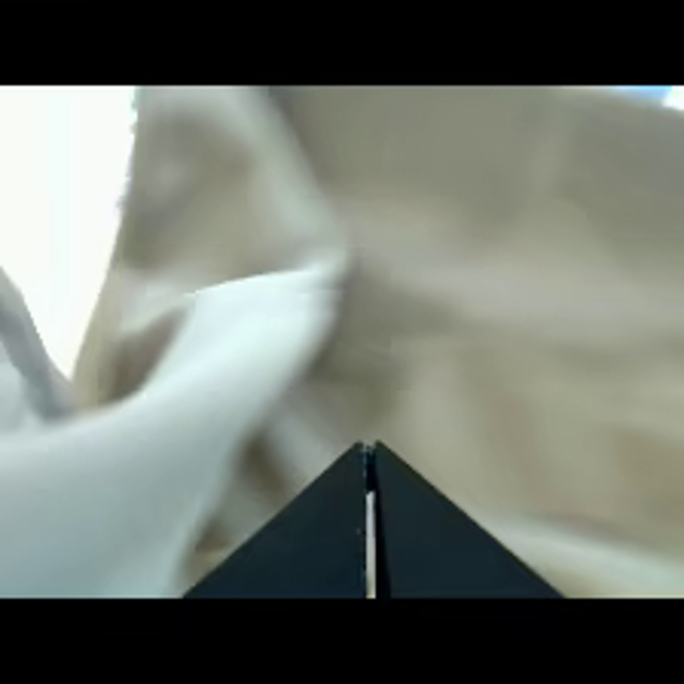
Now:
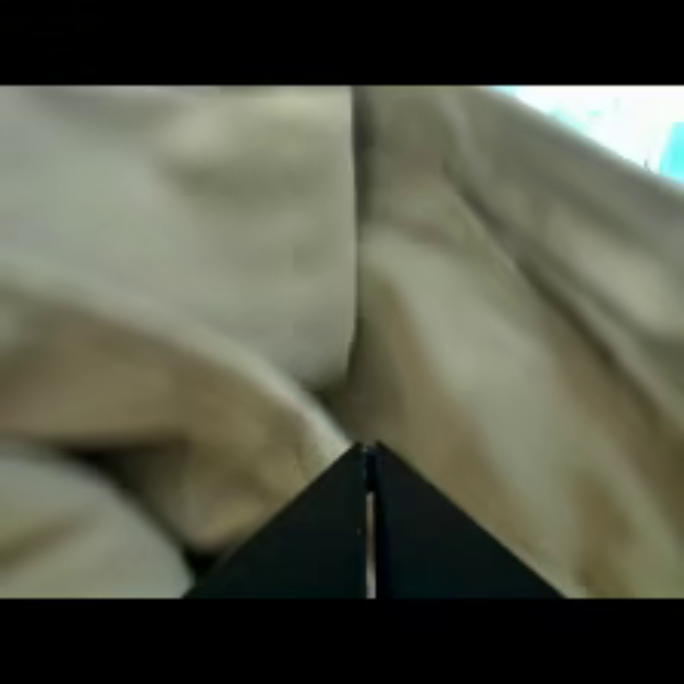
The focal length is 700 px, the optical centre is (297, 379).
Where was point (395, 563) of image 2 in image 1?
on the gripper
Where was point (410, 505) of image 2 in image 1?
on the gripper
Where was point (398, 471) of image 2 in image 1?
on the gripper
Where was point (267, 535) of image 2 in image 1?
on the gripper
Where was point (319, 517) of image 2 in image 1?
on the gripper
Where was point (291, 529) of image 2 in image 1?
on the gripper
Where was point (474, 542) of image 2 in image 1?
on the gripper
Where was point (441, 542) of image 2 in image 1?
on the gripper
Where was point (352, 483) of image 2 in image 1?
on the gripper
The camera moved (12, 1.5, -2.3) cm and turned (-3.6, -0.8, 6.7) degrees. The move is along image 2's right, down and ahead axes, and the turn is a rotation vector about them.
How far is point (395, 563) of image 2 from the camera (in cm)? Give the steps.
In image 1: it moves with the camera, so can't triangulate
Depth ≈ 12.5 cm
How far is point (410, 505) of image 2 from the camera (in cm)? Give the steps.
In image 1: it moves with the camera, so can't triangulate
Depth ≈ 12.9 cm
